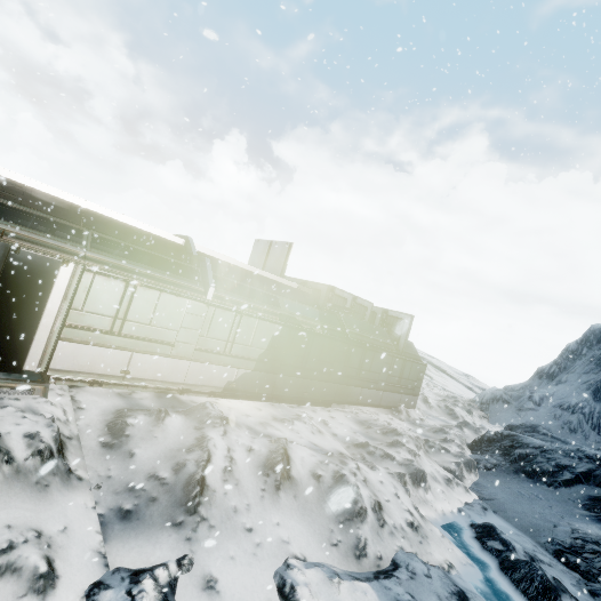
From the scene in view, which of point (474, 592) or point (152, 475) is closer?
point (152, 475)

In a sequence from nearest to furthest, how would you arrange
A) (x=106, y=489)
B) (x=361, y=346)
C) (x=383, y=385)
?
(x=106, y=489) → (x=361, y=346) → (x=383, y=385)

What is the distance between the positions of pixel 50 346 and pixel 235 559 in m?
6.26

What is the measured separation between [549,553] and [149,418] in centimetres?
1166

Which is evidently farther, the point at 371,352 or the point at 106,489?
the point at 371,352

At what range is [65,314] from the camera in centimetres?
861

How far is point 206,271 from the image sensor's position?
1170 cm

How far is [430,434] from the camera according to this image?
1777cm

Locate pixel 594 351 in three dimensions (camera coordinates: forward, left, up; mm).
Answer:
(32690, -24651, -4166)

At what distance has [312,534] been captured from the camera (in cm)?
761

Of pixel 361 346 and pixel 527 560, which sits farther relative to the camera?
pixel 361 346

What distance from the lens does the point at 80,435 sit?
24.4 feet

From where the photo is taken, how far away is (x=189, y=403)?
10.5 m

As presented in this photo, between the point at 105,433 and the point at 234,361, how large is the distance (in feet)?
16.0

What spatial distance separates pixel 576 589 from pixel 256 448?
8527 mm

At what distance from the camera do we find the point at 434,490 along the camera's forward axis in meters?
12.3

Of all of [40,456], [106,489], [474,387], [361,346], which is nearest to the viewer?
[40,456]

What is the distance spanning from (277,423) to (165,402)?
11.3 ft

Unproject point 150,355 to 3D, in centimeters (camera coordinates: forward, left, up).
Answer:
(1011, 422, -153)

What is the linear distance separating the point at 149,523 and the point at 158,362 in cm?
483

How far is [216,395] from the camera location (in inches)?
468

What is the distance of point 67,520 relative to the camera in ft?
18.1

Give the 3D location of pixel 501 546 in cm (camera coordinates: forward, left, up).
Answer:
(1014, -508, -625)
